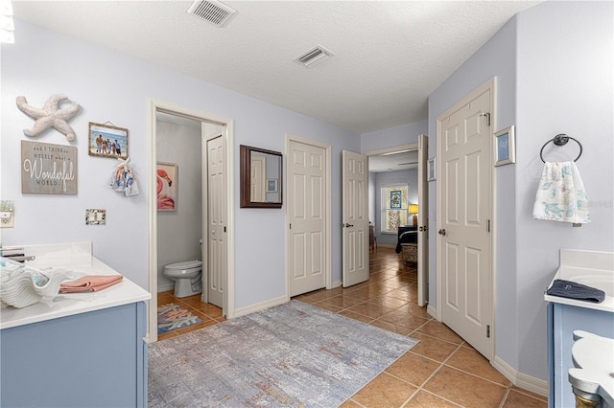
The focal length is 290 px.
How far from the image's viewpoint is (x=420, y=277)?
363 centimetres

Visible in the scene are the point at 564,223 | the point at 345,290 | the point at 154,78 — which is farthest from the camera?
the point at 345,290

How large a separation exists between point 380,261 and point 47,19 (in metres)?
6.58

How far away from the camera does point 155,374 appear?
2125 mm

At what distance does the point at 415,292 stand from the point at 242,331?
2.64 meters

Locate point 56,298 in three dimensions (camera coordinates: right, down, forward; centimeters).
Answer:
(-96, 36, 112)

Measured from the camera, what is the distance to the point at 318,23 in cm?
208

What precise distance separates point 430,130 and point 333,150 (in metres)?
1.59

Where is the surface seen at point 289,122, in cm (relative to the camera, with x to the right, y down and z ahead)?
(-24, -110, 394)

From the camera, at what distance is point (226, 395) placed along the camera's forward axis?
1.89 m

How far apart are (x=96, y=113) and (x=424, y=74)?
9.62 ft

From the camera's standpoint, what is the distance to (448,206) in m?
2.94

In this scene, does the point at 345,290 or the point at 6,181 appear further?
the point at 345,290

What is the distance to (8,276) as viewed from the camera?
94cm

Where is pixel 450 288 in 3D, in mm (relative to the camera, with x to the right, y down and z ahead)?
(1431, 847, 2920)

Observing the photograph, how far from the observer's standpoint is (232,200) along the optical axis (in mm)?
3258

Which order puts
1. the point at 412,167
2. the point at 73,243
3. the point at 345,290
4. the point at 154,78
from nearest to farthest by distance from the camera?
the point at 73,243, the point at 154,78, the point at 345,290, the point at 412,167

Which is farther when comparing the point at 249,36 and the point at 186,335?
the point at 186,335

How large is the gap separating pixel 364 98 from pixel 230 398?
10.6 ft

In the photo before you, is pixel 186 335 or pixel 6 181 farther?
pixel 186 335

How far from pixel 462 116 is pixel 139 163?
2.93 m

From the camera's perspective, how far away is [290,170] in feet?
12.9

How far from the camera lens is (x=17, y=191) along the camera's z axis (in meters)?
1.98
